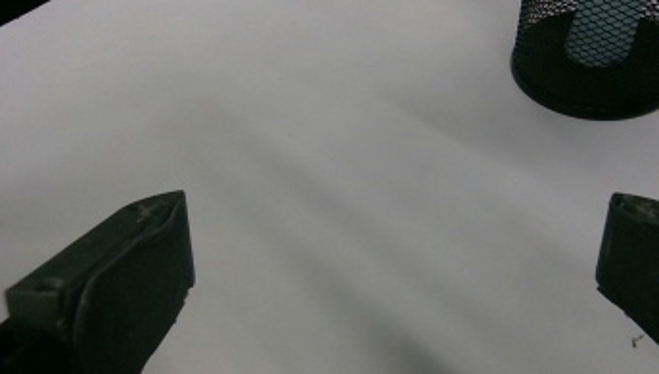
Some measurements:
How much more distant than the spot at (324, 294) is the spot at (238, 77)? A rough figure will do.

101 millimetres

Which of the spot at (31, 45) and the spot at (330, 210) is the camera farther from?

the spot at (31, 45)

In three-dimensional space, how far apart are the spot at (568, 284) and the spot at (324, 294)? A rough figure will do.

95 millimetres

